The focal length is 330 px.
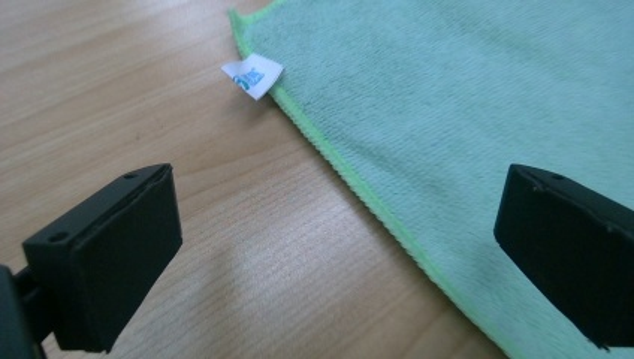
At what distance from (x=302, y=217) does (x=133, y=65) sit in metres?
0.120

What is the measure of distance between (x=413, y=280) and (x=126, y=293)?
3.67 inches

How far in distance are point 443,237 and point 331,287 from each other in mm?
49

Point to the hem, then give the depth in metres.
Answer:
(352, 183), 0.137 metres

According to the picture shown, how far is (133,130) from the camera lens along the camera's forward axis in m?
0.147

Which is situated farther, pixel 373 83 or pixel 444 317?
pixel 373 83

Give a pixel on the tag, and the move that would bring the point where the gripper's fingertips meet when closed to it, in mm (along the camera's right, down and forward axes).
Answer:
(251, 77), offset (-36, -44, 47)

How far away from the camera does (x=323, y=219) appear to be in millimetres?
130

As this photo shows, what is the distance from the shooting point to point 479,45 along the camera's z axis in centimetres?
17.7

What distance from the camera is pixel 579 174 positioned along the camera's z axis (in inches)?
5.36

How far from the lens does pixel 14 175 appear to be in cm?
13.5

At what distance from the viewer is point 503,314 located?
115 mm

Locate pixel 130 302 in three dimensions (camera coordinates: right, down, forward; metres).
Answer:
(-0.038, 0.025, 0.066)

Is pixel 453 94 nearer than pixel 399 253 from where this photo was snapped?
No

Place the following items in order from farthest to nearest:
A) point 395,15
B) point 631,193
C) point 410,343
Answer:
point 395,15
point 631,193
point 410,343

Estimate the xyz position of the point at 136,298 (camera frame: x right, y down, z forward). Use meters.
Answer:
(-0.038, 0.025, 0.069)

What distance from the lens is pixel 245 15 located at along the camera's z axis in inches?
7.25

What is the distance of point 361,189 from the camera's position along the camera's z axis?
0.446 feet

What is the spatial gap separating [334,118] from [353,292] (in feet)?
0.255
